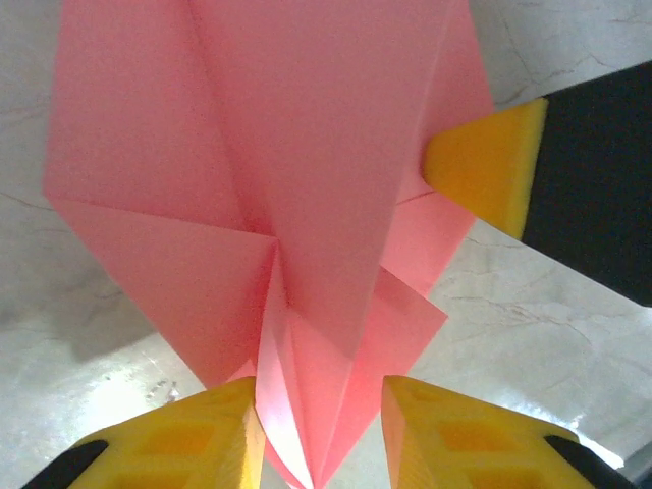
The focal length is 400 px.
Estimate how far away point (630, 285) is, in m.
0.089
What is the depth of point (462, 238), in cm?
14.7
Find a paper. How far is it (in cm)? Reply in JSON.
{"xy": [307, 154], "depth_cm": 9.6}
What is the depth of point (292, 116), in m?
0.094
